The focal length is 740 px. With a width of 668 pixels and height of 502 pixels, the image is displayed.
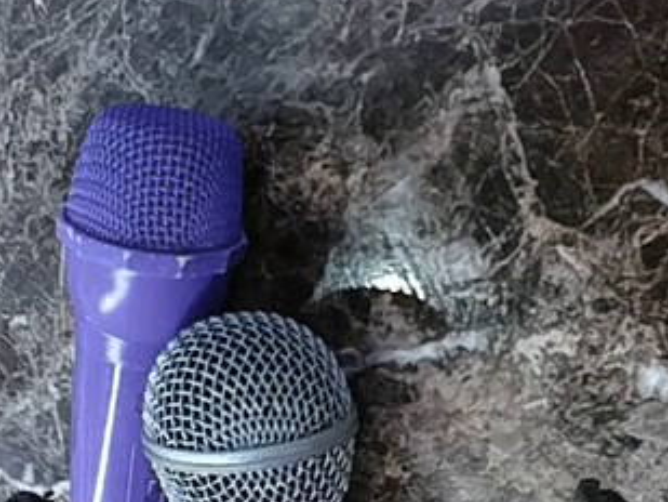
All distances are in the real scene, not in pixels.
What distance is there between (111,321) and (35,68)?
0.147m

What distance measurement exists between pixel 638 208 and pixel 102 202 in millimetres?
117

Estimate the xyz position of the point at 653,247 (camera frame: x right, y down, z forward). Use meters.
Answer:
(0.064, 0.001, 0.140)

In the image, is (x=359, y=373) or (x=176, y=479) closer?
(x=176, y=479)

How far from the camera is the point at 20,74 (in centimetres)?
27.4

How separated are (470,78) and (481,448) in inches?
3.33

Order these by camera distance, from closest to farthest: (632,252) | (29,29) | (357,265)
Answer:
1. (632,252)
2. (357,265)
3. (29,29)

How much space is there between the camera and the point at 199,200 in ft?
0.547

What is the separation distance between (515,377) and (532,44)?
0.073 m

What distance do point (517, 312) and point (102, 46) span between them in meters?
0.167

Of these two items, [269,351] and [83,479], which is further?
[83,479]

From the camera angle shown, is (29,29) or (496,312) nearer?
(496,312)

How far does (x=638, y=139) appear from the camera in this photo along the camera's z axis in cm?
14.0

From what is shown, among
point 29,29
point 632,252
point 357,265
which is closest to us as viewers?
point 632,252

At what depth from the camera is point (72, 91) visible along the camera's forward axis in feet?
0.827

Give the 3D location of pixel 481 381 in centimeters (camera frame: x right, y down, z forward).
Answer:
(3.3, 3.0, 16.5)

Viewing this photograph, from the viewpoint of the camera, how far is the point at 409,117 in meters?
0.171

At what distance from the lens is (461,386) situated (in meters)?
0.169

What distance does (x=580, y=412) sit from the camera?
0.151 metres

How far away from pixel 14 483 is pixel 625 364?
26.9cm

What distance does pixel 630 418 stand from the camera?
0.476 ft

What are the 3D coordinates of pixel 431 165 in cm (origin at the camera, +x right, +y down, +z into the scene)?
(2.2, -1.9, 16.9)

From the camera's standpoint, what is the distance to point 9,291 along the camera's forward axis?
0.289 metres
